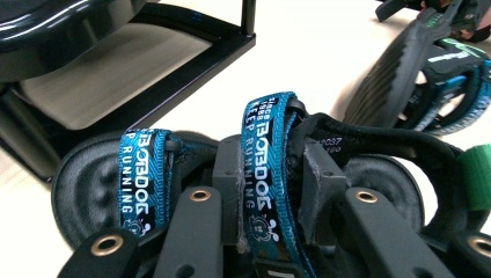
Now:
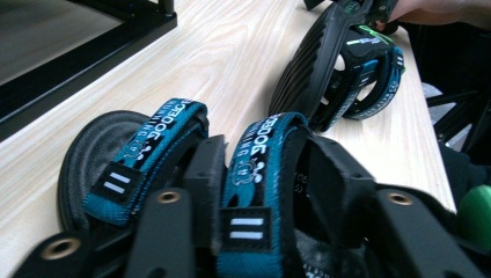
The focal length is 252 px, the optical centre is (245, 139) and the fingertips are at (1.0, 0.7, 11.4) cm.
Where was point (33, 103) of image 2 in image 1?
[151, 113]
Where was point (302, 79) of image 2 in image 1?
[380, 96]
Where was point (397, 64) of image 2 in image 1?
[489, 78]
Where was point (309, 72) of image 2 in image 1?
[388, 90]
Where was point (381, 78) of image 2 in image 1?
[469, 93]
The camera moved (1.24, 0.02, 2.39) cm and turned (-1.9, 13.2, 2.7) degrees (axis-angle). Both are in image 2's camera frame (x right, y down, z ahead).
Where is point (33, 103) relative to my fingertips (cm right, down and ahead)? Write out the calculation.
Same point in image 1: (151, 113)
Lens distortion: small
Without the rotation = (151, 113) rotated by (1.9, -13.2, -2.7) degrees = (75, 107)
Shift in x = 75 − 33 = 42 px
Pixels from centre = 75 − 245 = -170 px
Depth = (focal length × move right − pixels from centre × move ahead) ÷ shift = (252 × 1.24 − (-170) × 2.39) ÷ 42 = (312.48 − (-406.3)) ÷ 42 = 718.78 ÷ 42 = 17.1 cm
Right of the camera ≈ -14.6 cm
Down from the camera ≈ -2.4 cm
Offset = (right, down, depth) − fingertips = (-14.6, -2.4, 17.1) − (1.0, 0.7, 11.4) = (-15.6, -3.1, 5.7) cm
Between the fingers? no
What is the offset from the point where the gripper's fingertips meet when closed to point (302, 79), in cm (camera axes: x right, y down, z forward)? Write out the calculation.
Same point in image 1: (380, 96)
Lens distortion: small
Without the rotation = (380, 96) rotated by (1.9, -13.2, -2.7) degrees = (311, 87)
Shift in x = 311 − 302 = 9 px, too small to triangulate
Depth ≈ 16.5 cm
Right of the camera = (x − centre x) × depth ÷ focal length = (302 − 245) × 16.5 ÷ 252 = 3.7 cm
Down from the camera = (y − centre y) × depth ÷ focal length = (79 − 139) × 16.5 ÷ 252 = -3.9 cm
Offset = (right, down, depth) − fingertips = (3.7, -3.9, 16.5) − (1.0, 0.7, 11.4) = (2.7, -4.6, 5.1) cm
Between the fingers? no
